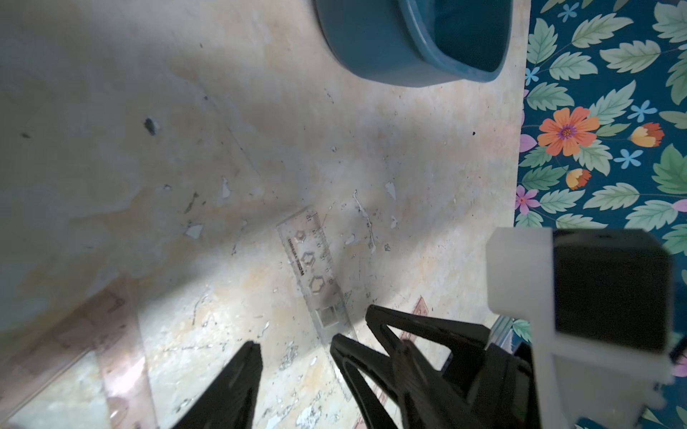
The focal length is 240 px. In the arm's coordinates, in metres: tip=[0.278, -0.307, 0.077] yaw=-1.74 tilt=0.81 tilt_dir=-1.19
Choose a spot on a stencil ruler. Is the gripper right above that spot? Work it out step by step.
Stencil ruler: at (301, 234)
Spot straight below the gripper: (259, 299)
Gap right in the picture ≈ 0.031 m
Gap up in the picture ≈ 0.034 m
Picture right, in the arm's axes = (cos(yaw), sin(yaw)) = (cos(-1.74), sin(-1.74)) = (-0.168, -0.986)
Picture up, in the arm's axes = (-sin(yaw), cos(yaw)) = (0.986, -0.168)
Move = gap right × picture right + gap up × picture up = 0.031 × (-0.168, -0.986) + 0.034 × (0.986, -0.168) = (0.028, -0.036) m
New position = tip + move = (0.278, -0.307) + (0.028, -0.036) = (0.306, -0.343) m
Distance to move = √(0.028² + (-0.036)²) = 0.046 m
Lined up (within 0.02 m)? 0.046 ≥ 0.02, so no
